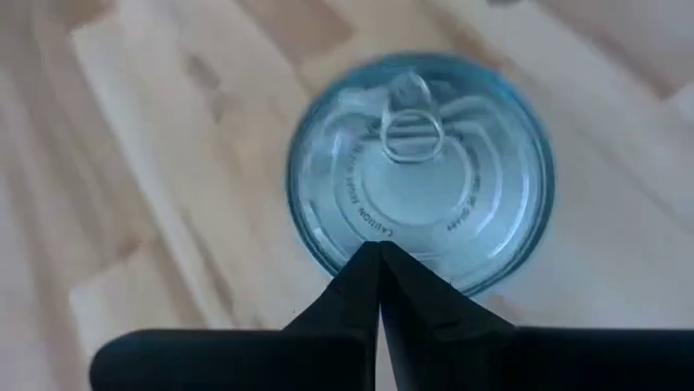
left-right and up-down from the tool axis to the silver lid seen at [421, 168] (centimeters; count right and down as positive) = (2, -2)
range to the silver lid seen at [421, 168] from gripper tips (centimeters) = 4
